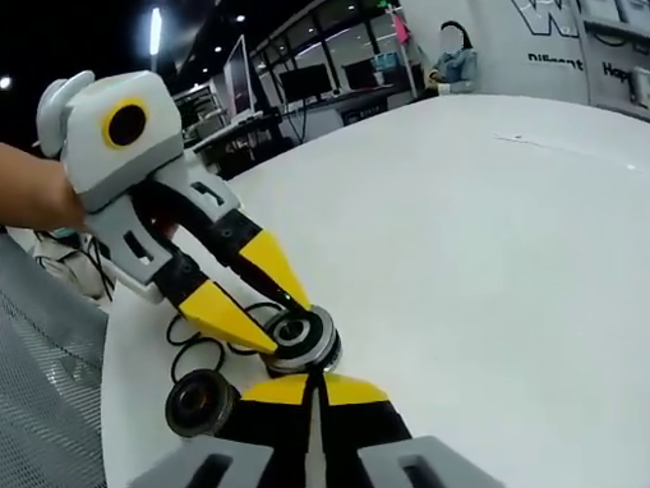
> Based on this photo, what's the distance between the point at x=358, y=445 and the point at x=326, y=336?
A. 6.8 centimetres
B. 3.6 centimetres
A.
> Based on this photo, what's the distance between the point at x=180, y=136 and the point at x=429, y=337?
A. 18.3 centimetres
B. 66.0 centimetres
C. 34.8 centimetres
A.
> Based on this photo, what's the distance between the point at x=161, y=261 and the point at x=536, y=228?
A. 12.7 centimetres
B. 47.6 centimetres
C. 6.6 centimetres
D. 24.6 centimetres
D.
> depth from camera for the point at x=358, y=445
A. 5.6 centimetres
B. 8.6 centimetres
A.
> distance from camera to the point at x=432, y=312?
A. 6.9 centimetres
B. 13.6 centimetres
B.
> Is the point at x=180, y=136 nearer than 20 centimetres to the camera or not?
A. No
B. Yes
B.
